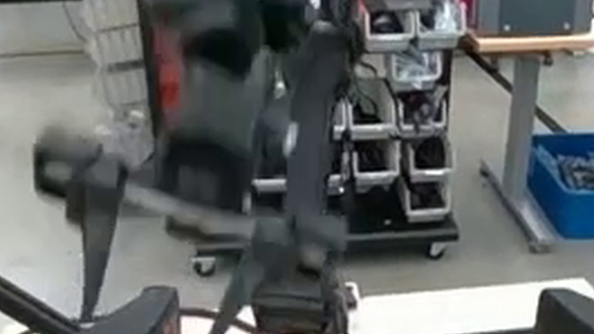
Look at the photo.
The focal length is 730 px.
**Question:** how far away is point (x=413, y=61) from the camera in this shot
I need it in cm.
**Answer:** It's roughly 222.3 cm from the lens.

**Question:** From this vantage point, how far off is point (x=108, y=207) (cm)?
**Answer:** About 39.8 cm from the camera.

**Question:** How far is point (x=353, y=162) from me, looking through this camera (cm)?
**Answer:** 235.6 cm or so.

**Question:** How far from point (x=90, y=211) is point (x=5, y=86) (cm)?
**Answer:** Looks like 410.3 cm.

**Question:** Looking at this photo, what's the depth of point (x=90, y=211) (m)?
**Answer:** Roughly 0.393 m from the viewpoint.

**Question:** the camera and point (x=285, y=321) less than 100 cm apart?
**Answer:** yep

